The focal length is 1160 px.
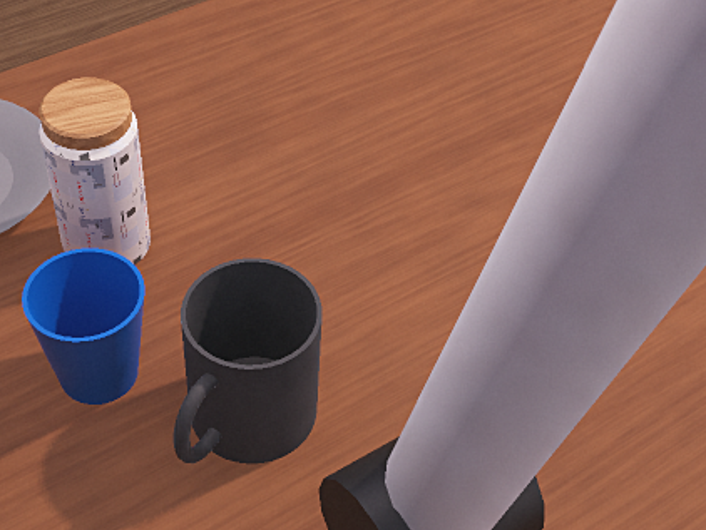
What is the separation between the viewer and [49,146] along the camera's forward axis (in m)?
0.76

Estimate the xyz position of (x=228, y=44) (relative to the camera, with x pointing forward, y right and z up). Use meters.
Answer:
(1.031, -0.112, 0.197)

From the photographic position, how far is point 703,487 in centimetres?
76.2

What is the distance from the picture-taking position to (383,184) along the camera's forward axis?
36.51 inches

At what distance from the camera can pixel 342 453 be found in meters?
0.76

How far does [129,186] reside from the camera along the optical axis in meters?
0.79

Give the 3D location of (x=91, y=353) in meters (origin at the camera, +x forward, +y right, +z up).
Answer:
(0.720, -0.163, -0.055)

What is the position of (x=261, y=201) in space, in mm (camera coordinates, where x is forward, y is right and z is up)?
(908, -72, 50)

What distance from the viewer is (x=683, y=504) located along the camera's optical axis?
2.471 ft

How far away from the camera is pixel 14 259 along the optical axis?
0.86 m

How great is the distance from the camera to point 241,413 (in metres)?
0.71

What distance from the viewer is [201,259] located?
0.87m
